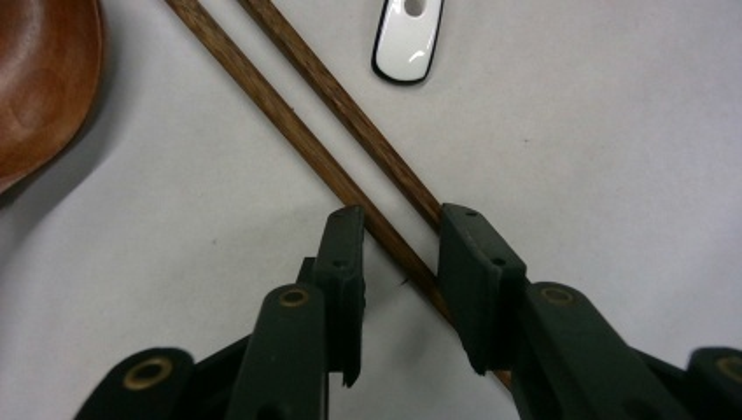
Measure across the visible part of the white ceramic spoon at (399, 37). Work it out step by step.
Physical size ≈ 1.7 cm
Opposite edges: (378, 33), (435, 44)
Apparent size = sqrt((435 - 378)^2 + (44 - 33)^2) = 58 px
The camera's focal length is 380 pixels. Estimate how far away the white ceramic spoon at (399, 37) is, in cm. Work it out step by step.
Distance = focal length * physical size / apparent size = 380 * 1.7 / 58 = 11.1 cm
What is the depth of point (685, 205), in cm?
12.2
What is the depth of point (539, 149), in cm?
11.8
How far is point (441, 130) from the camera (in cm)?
11.6
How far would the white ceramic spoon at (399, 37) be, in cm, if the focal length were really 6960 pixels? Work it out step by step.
Distance = focal length * physical size / apparent size = 6960 * 1.7 / 58 = 204.0 cm
